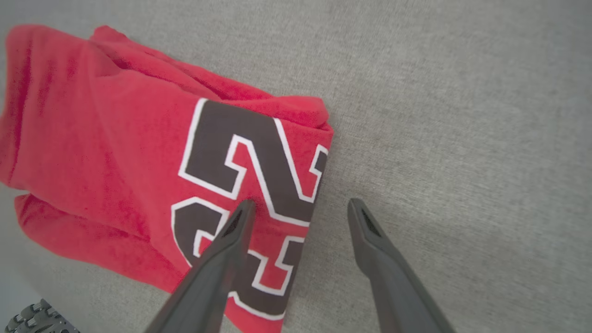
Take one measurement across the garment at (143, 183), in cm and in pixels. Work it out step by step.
Actual size ≈ 14.6 cm
Edge pixels: (114, 270), (184, 63)
Size in pixels = √((184 − 114)² + (270 − 63)²) = 219 px
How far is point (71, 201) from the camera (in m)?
0.136
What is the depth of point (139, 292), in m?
0.162
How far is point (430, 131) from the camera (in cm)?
13.4
